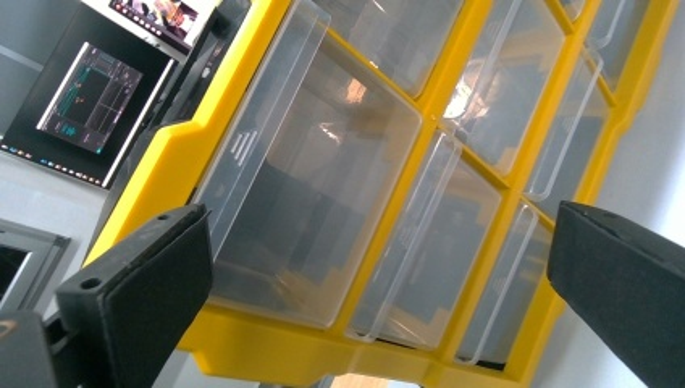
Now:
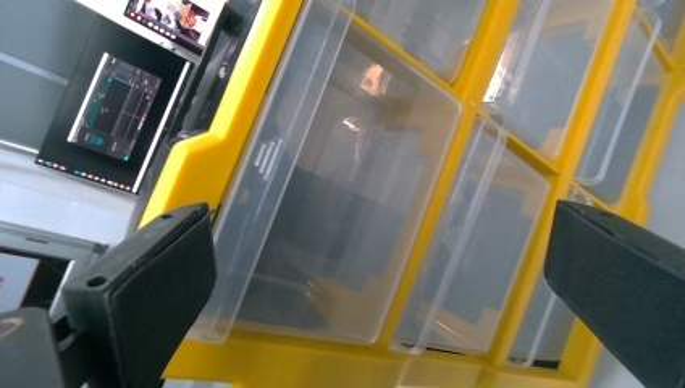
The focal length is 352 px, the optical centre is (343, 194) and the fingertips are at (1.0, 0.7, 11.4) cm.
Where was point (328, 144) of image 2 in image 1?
[303, 147]
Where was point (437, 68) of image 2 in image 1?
[404, 84]
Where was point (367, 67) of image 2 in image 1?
[345, 79]
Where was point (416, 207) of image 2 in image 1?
[376, 208]
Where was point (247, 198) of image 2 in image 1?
[222, 180]
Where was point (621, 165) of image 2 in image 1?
[565, 185]
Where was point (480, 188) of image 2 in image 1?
[435, 194]
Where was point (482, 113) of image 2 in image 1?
[441, 127]
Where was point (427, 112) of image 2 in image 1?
[392, 122]
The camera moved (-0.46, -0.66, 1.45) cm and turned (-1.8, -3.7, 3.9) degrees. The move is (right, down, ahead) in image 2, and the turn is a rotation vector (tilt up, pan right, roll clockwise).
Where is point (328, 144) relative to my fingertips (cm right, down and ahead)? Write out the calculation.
Match in image 1: (303, 147)
Lens distortion: small
With the camera's turn undone = (303, 147) rotated by (1.8, 3.7, -3.9) degrees = (322, 138)
Shift in x = 322 - 328 = -6 px, too small to triangulate
Depth ≈ 13.4 cm
Right of the camera = (x - centre x) · depth / focal length = (328 - 343) · 13.4 / 352 = -0.6 cm
Down from the camera = (y - centre y) · depth / focal length = (144 - 194) · 13.4 / 352 = -1.9 cm
Offset = (right, down, depth) - fingertips = (-0.6, -1.9, 13.4) - (1.0, 0.7, 11.4) = (-1.6, -2.6, 2.0) cm
Would closing now pinch that exact spot? no
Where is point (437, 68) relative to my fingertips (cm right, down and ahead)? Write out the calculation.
Match in image 1: (404, 84)
Lens distortion: small
With the camera's turn undone = (404, 84) rotated by (1.8, 3.7, -3.9) degrees = (420, 65)
Shift in x = 420 - 437 = -17 px
Pixels from centre = 420 - 343 = 77 px
Depth = (focal length · move right - pixels from centre · move ahead) / shift = (352 · (-0.46) - 77 · 1.45) / (-17) = (-161.92 - 111.65) / (-17) = -273.57 / (-17) = 16.1 cm
Right of the camera = (x - centre x) · depth / focal length = (437 - 343) · 16.1 / 352 = 4.3 cm
Down from the camera = (y - centre y) · depth / focal length = (68 - 194) · 16.1 / 352 = -5.8 cm
Offset = (right, down, depth) - fingertips = (4.3, -5.8, 16.1) - (1.0, 0.7, 11.4) = (3.3, -6.5, 4.7) cm
Would closing now pinch that exact spot? no
